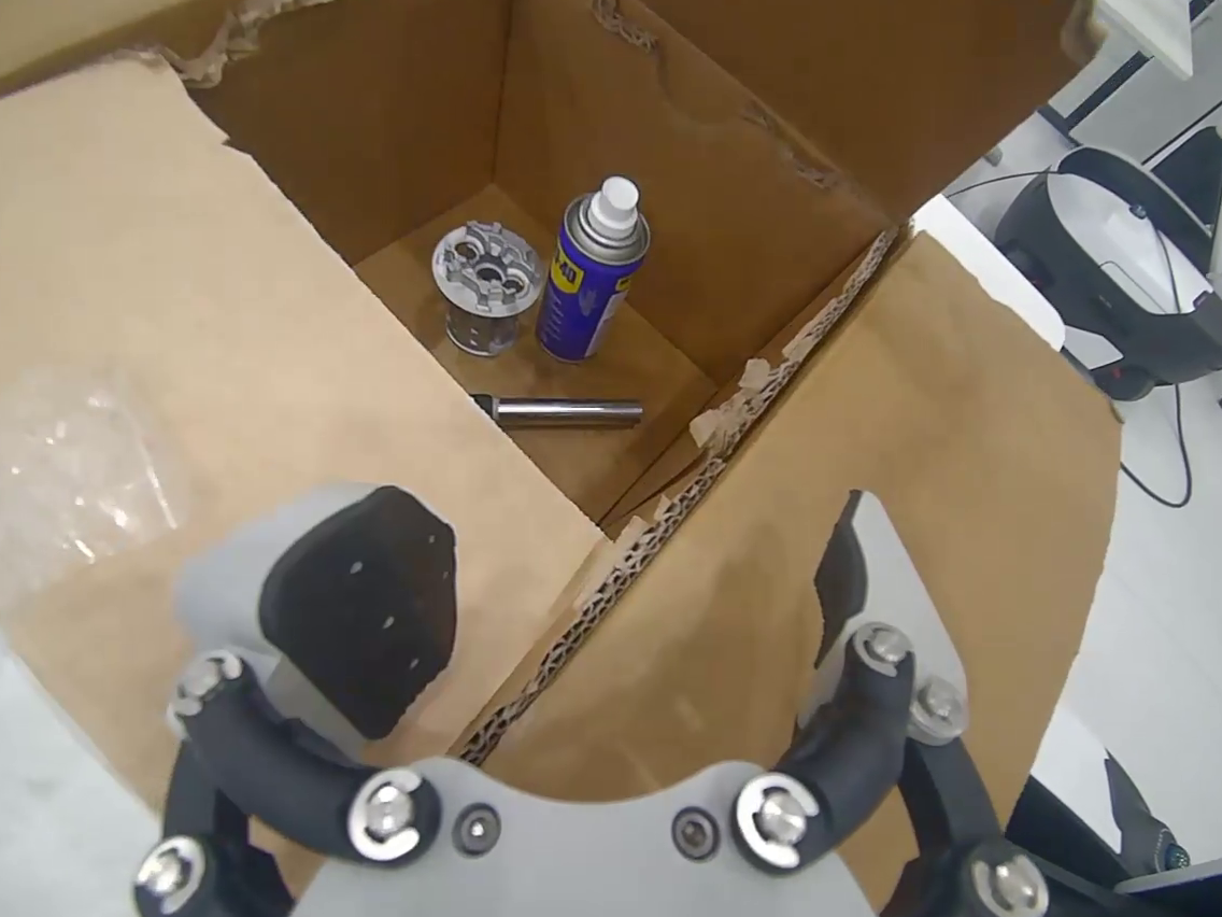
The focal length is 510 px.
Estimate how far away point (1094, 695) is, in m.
1.052
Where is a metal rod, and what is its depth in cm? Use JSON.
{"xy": [560, 410], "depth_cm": 30.5}
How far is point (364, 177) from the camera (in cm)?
28.1
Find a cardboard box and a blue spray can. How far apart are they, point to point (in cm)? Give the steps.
Cardboard box: at (384, 138), depth ≈ 27.2 cm
Blue spray can: at (588, 273), depth ≈ 25.6 cm
Gap in the image plane ≈ 13.9 cm
Depth gap = 27.2 - 25.6 = 1.6 cm
Total distance = √(gap in the image plane² + depth gap²) = √(13.9² + 1.6²) = 14.0 cm
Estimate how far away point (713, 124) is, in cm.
24.0
